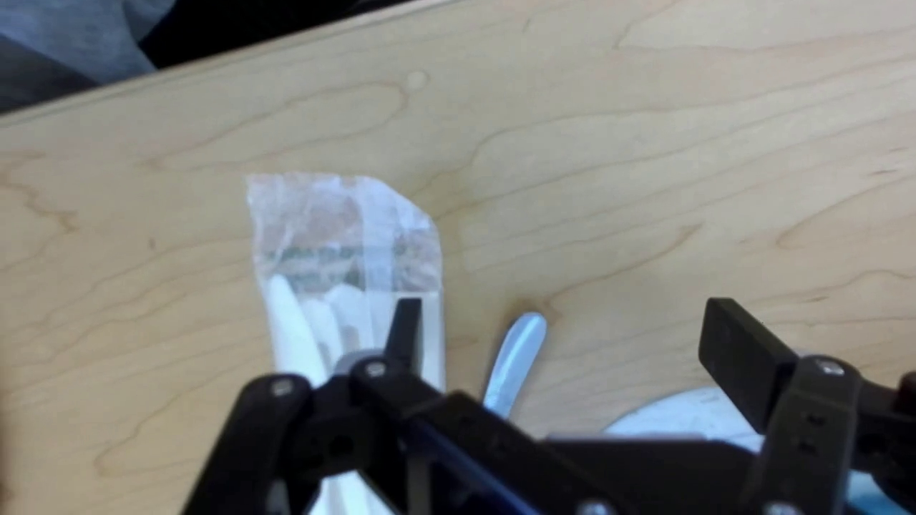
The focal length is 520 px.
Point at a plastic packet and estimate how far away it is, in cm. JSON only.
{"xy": [322, 215], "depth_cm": 15.8}
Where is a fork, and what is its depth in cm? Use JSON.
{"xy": [514, 365], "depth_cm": 18.3}
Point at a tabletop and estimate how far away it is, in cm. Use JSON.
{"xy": [608, 187], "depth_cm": 16.8}
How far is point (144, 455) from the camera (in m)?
0.179
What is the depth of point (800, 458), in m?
0.081
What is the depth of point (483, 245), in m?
0.170
